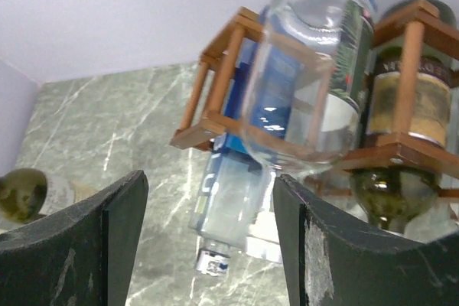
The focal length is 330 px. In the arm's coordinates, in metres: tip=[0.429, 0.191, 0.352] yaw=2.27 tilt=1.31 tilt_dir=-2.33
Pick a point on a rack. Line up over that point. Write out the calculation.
Rack: pixel (414, 22)
Going straight down, the gripper lands at: (322, 250)
Error right in the picture ≈ 0.121 m
Error up in the picture ≈ 0.147 m
Picture right, in the arm's axes = (cos(yaw), sin(yaw)) = (cos(2.27), sin(2.27)) = (-0.644, 0.765)
Picture up, in the arm's axes = (-sin(yaw), cos(yaw)) = (-0.765, -0.644)
Move = error right × picture right + error up × picture up = 0.121 × (-0.644, 0.765) + 0.147 × (-0.765, -0.644) = (-0.190, -0.002) m
Goal = tip + move = (0.429, 0.191) + (-0.190, -0.002) = (0.239, 0.189) m
Distance to move = √((-0.190)² + (-0.002)²) = 0.190 m
Lined up before the move (within 0.02 m)? 0.190 ≥ 0.02, so no
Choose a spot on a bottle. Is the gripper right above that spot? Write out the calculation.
Bottle: pixel (31, 193)
Going straight down, the gripper lands at: (322, 250)
Error right in the picture ≈ -0.324 m
Error up in the picture ≈ 0.062 m
Picture right, in the arm's axes = (cos(yaw), sin(yaw)) = (cos(2.27), sin(2.27)) = (-0.644, 0.765)
Picture up, in the arm's axes = (-sin(yaw), cos(yaw)) = (-0.765, -0.644)
Move = error right × picture right + error up × picture up = -0.324 × (-0.644, 0.765) + 0.062 × (-0.765, -0.644) = (0.161, -0.288) m
Goal = tip + move = (0.429, 0.191) + (0.161, -0.288) = (0.590, -0.097) m
Distance to move = √(0.161² + (-0.288)²) = 0.330 m
Lined up (within 0.02 m)? 0.330 ≥ 0.02, so no
